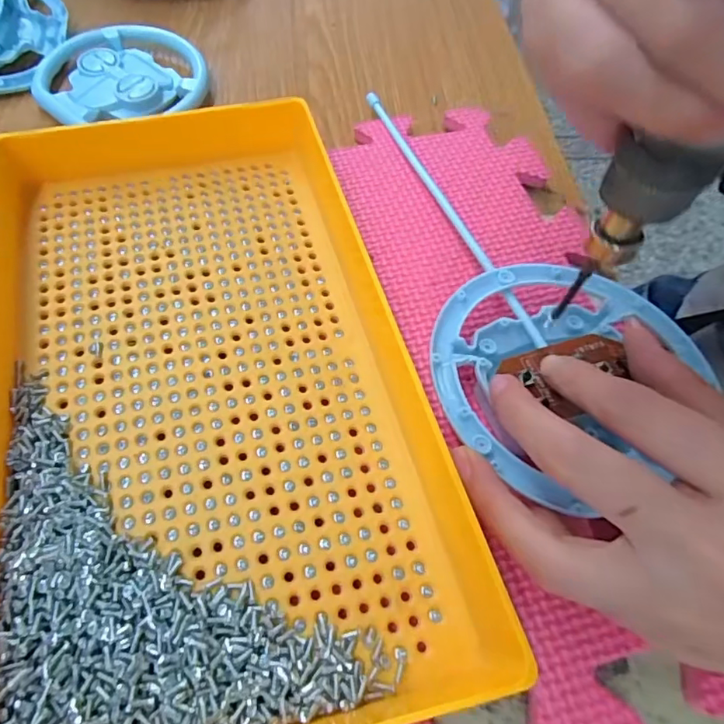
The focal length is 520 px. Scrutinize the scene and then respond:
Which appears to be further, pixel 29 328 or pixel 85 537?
pixel 29 328

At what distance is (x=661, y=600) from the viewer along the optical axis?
16.4 cm

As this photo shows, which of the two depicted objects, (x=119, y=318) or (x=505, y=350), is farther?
(x=505, y=350)

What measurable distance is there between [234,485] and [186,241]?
11.5 cm

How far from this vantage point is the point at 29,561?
0.489ft

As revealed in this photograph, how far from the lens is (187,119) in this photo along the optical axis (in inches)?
9.00

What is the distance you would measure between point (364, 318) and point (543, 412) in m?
0.08

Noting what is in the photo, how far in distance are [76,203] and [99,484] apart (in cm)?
14.0

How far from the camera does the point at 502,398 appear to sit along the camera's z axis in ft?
0.63

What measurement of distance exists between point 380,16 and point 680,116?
337 millimetres

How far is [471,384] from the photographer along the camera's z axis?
232 millimetres

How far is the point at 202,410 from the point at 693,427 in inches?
6.07

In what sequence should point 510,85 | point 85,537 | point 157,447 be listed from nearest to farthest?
point 85,537 < point 157,447 < point 510,85

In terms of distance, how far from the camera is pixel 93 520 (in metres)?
0.16

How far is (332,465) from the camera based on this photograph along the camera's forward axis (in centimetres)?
19.2

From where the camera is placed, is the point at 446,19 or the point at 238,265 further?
the point at 446,19

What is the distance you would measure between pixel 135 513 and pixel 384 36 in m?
0.36

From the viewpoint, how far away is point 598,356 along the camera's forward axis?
225mm

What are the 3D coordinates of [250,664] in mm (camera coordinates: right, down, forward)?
(-34, 88, 156)

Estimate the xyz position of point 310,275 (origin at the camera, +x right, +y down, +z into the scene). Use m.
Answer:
(-0.025, -0.040, 0.230)

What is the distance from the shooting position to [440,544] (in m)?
0.19

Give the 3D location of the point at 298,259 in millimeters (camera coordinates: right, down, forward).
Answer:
(-30, -47, 233)

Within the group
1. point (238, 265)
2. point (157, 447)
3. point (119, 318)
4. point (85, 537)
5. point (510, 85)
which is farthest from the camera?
point (510, 85)
